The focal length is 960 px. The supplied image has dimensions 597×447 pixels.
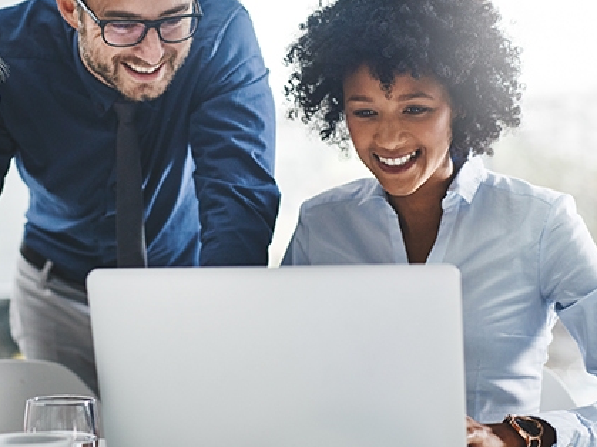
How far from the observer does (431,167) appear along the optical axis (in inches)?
72.5

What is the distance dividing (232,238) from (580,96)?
6.54ft

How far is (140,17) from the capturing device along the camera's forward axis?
1.97 m

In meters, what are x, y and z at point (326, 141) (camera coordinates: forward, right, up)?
(2.03, 0.06, 0.17)

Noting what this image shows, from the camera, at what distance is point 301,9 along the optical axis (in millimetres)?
2790

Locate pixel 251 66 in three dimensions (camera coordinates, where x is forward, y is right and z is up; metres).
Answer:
(2.13, -0.11, 0.35)

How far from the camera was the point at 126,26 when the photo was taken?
6.50 feet

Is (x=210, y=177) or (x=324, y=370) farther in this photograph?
(x=210, y=177)

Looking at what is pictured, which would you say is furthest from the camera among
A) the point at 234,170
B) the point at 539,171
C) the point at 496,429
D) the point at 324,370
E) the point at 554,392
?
the point at 539,171

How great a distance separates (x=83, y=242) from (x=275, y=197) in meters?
0.48

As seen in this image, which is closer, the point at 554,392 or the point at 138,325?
the point at 138,325

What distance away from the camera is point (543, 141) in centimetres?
356

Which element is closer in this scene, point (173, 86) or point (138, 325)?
point (138, 325)

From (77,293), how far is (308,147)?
120cm

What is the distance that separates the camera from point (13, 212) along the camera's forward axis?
2857 millimetres

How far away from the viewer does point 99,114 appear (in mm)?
2081

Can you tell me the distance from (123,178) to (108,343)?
1.12 metres

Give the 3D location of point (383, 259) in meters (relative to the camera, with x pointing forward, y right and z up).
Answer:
(1.87, 0.16, -0.07)

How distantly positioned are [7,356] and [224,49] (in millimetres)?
1429

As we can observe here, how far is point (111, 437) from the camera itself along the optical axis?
1.05m

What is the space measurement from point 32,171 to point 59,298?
1.06 ft

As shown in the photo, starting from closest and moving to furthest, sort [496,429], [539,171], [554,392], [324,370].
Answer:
[324,370] < [496,429] < [554,392] < [539,171]

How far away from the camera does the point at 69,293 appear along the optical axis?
7.44ft
